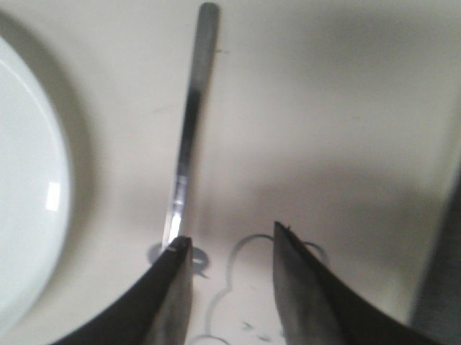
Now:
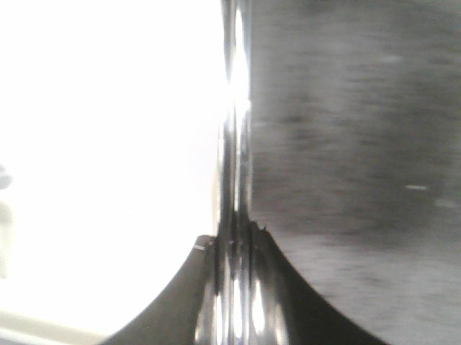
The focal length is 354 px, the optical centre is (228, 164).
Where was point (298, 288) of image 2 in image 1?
on the gripper
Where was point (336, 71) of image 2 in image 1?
out of view
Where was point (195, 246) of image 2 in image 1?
on the gripper
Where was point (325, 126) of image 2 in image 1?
out of view
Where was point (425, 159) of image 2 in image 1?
out of view
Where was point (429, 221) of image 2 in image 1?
out of view
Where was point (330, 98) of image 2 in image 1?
out of view
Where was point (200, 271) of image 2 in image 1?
on the gripper
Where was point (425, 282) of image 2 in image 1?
out of view
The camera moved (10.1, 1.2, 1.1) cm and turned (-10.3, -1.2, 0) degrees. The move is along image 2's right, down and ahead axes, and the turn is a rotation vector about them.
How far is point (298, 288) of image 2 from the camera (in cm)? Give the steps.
Match in image 1: it moves with the camera, so can't triangulate
Estimated depth: about 8.0 cm
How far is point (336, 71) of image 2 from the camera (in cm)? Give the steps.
Match in image 1: out of view, so can't triangulate
Estimated depth: about 14.7 cm
